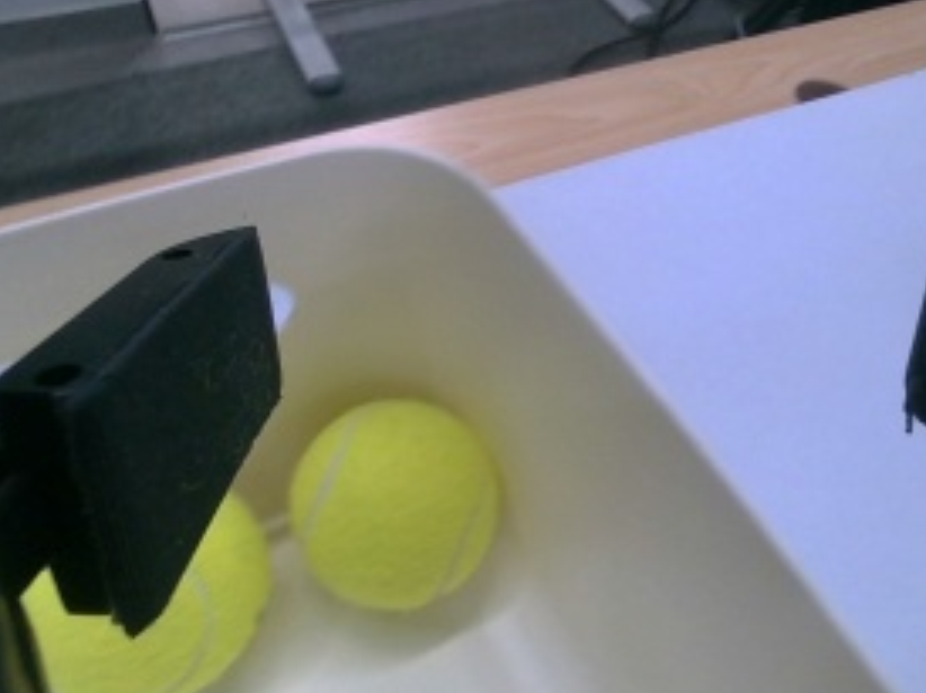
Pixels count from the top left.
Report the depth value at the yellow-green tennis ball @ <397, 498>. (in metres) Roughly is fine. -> about 0.22 metres
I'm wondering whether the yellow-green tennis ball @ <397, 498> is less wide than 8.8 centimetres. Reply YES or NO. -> YES
